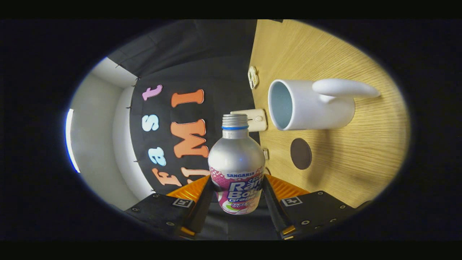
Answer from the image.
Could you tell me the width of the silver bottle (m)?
0.055
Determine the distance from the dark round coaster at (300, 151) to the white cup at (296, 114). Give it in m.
0.151
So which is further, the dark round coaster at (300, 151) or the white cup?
dark round coaster
